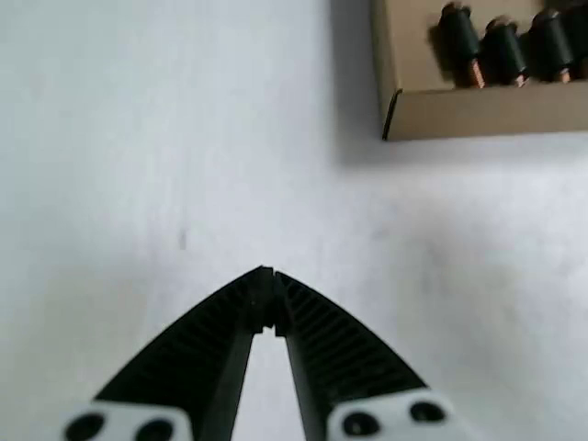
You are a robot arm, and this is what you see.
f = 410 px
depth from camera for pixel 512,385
8.5 in.
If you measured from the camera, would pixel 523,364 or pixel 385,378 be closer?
Pixel 385,378 is in front.
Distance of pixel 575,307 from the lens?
It's roughly 8.9 in from the lens.
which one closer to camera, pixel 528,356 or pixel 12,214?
The nearer one is pixel 528,356.
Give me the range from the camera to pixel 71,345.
Somewhere near 9.5 in.
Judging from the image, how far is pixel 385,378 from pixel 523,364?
About 6.8 in apart.
